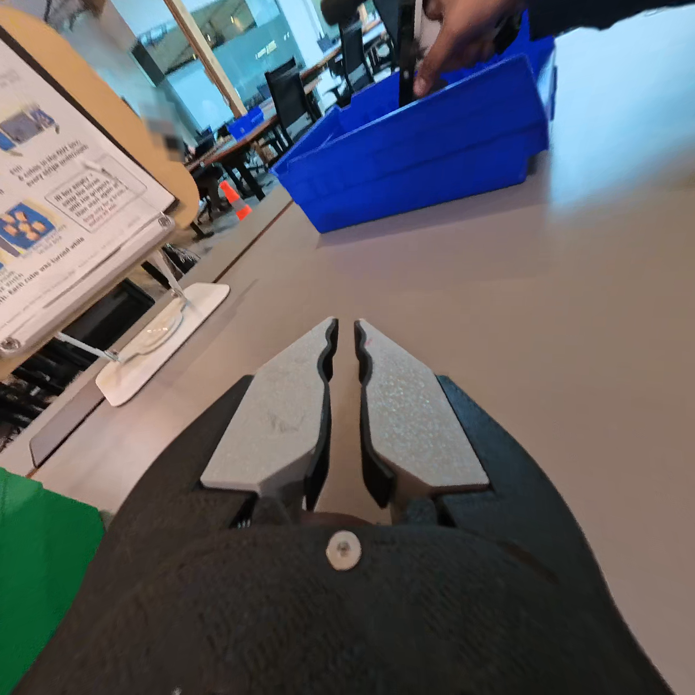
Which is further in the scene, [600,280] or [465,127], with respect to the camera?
[465,127]

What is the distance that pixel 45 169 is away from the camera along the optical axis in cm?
29.6

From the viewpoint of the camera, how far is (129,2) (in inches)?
175.86

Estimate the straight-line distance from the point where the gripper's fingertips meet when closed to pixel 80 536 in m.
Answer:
0.257

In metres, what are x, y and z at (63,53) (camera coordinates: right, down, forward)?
(-0.295, -0.305, 0.302)

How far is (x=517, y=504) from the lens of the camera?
0.060 meters

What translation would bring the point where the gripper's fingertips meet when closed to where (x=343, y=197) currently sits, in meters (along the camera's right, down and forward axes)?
(-0.005, -0.173, 0.211)

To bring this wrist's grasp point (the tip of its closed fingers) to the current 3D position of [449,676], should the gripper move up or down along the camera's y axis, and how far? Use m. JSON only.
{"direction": "down", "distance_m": 0.057}

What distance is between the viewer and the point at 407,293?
0.261m

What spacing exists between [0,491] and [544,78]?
0.570 meters

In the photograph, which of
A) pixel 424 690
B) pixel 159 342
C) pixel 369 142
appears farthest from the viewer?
pixel 159 342

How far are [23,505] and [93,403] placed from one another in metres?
0.268

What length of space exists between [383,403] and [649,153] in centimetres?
32.4

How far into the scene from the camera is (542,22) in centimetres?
25.9

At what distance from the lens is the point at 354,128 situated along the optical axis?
47.7 cm

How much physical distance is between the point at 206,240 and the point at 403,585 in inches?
187.41

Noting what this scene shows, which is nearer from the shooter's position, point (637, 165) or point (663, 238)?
point (663, 238)

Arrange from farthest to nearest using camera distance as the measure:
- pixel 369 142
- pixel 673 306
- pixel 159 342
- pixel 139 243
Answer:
pixel 159 342
pixel 139 243
pixel 369 142
pixel 673 306

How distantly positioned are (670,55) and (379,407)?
1.686ft

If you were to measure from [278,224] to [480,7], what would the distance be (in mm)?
391

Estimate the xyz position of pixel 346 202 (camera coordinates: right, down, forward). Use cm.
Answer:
(-0.1, -18.4, 36.9)

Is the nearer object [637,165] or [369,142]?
[637,165]

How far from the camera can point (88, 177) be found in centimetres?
31.4

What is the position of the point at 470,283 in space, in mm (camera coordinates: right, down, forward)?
(98, -51, 234)

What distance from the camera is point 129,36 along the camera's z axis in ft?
15.248

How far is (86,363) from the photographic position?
5.162 feet

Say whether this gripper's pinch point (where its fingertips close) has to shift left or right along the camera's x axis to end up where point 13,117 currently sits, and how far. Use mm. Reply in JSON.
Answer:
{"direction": "left", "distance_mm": 324}
